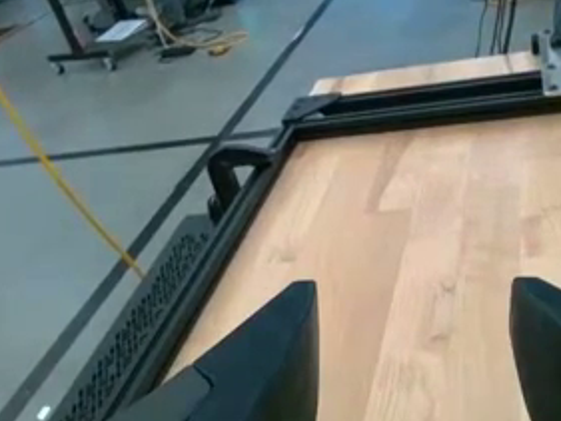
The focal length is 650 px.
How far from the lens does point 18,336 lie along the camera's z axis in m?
2.08

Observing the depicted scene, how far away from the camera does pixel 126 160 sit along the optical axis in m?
2.96

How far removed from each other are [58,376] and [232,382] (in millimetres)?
1933

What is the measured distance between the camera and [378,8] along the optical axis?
12.536 feet

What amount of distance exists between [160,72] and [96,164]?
1.08 metres

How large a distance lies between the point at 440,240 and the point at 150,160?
8.173ft

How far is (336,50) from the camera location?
3.43m

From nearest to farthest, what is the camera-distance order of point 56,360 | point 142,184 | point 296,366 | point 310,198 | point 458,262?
point 296,366 → point 458,262 → point 310,198 → point 56,360 → point 142,184

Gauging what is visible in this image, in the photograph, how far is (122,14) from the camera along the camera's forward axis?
4.69 metres

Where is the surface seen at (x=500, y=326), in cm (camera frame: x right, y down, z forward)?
(14.5, 7.6, 41.7)

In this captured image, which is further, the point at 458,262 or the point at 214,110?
the point at 214,110

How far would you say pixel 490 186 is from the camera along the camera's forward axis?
1.807 ft

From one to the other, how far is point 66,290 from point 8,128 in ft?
6.31

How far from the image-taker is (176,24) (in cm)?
459.1

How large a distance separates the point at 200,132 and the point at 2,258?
967mm

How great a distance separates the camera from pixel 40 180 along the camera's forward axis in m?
3.08

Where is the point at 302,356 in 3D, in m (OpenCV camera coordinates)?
(0.003, 0.019, 0.087)

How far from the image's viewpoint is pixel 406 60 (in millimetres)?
3031

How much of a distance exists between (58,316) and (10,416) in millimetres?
392

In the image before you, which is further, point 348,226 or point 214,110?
point 214,110

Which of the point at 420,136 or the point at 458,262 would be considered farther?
the point at 420,136

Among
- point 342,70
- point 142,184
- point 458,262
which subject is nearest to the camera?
point 458,262

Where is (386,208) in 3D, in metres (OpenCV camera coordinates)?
(0.095, -0.002, 0.571)
